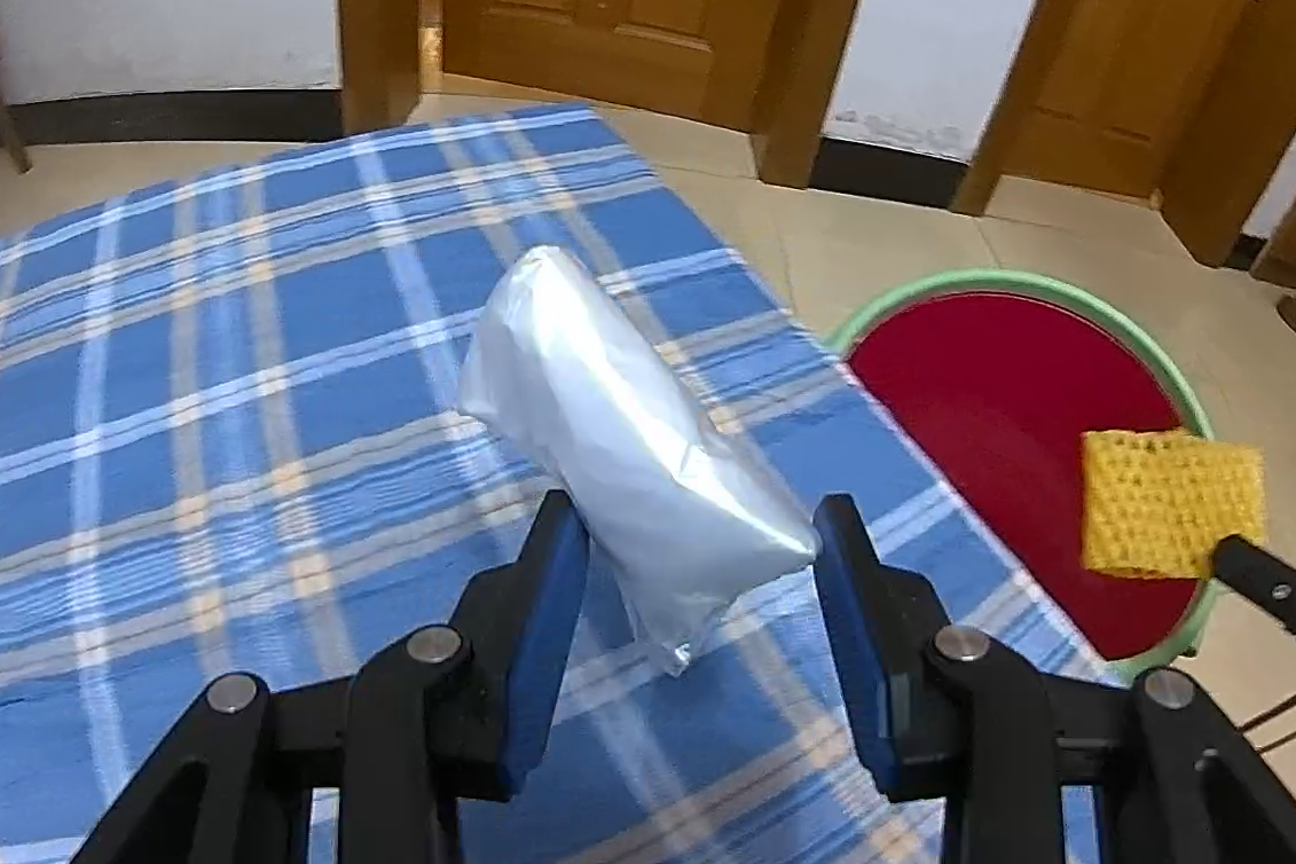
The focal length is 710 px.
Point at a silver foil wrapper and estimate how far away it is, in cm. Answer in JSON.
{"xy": [688, 511], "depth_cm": 10.7}
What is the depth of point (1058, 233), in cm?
159.2
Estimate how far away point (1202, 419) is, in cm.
32.6
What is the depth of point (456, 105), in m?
1.480
